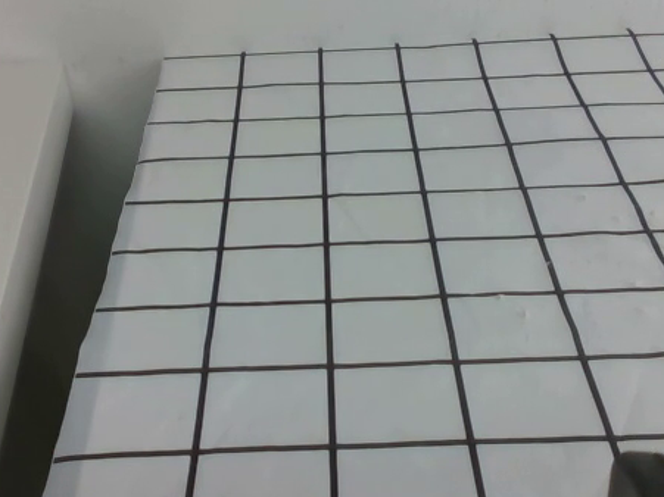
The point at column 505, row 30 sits 578 mm from the camera.
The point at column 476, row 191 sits 441 mm from the camera.
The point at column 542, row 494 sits 293 mm from the camera.
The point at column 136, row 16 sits 563 mm from the camera.
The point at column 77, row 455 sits 312 mm from the camera.
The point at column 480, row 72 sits 543 mm from the camera.
